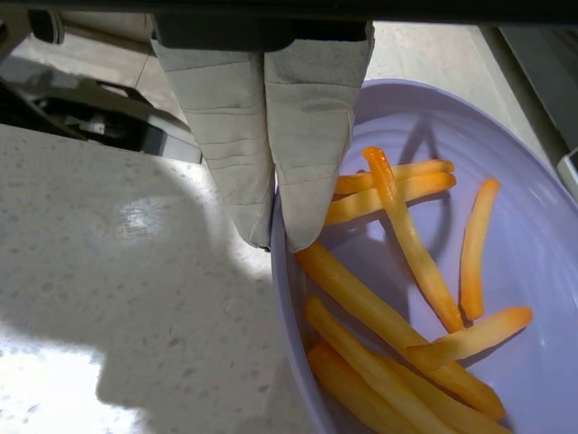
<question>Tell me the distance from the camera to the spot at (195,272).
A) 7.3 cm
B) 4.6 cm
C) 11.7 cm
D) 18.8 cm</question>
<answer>D</answer>
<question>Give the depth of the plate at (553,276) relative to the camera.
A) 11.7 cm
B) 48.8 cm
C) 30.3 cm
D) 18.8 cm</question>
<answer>D</answer>
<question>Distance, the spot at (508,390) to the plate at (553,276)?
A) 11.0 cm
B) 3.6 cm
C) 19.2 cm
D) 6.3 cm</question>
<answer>D</answer>
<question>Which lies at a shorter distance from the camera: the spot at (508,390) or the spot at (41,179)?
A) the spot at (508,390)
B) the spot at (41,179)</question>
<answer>A</answer>
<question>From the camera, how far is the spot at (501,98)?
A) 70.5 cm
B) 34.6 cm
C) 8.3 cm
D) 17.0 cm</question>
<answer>B</answer>
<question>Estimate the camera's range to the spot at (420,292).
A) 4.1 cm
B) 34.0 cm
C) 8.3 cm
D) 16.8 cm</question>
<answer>D</answer>
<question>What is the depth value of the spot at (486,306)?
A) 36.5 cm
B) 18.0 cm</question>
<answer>B</answer>
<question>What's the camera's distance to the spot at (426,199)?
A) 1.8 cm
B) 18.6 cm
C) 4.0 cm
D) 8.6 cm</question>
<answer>B</answer>
